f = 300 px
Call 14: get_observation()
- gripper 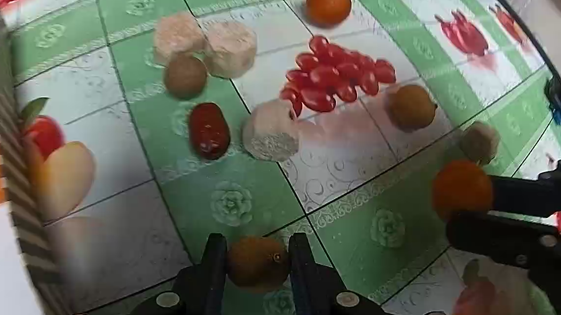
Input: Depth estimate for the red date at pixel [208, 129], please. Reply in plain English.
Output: The distance between the camera and the red date at pixel [208, 129] comes out to 0.136 m.
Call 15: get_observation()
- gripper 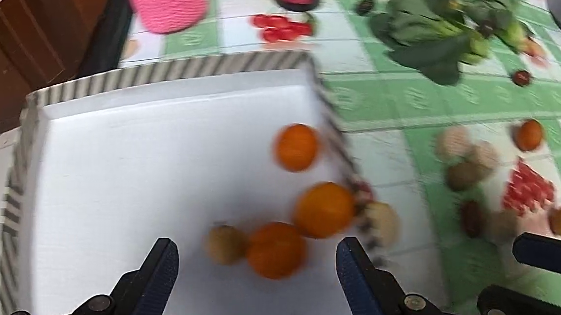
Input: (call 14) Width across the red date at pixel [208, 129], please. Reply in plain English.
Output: The width of the red date at pixel [208, 129] is 0.019 m.
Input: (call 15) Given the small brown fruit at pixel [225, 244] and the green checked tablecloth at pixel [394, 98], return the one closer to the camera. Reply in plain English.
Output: From the camera's viewpoint, the closer of the small brown fruit at pixel [225, 244] and the green checked tablecloth at pixel [394, 98] is the small brown fruit.
